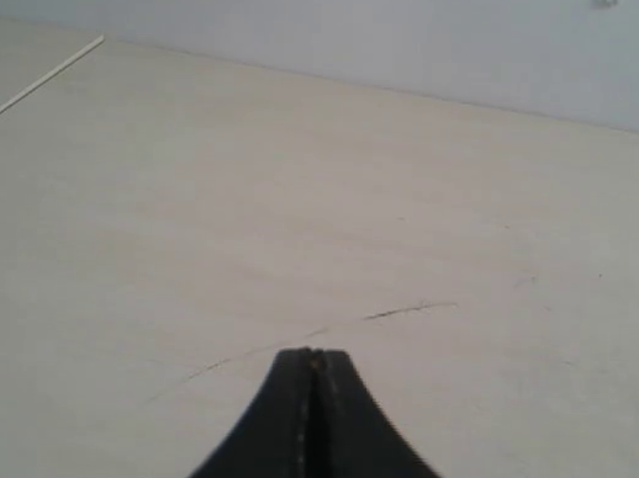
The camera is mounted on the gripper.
The dark scratch near (411, 309) and the point at (374, 174) differ in depth, and the closer of them is the dark scratch near (411, 309).
Relative to the point at (123, 460), the point at (486, 120) is further back by 0.348 metres.
The distance between the lens and the point at (321, 160) is 0.531 metres.
The camera depth at the point at (558, 251) is 0.459 metres.
The range from the camera to the point at (315, 296) is 0.390 metres.
The camera is separated from the point at (106, 378) by 0.322 metres.
Between the point at (106, 378) and the dark scratch near (411, 309), the distance is 0.187 metres.
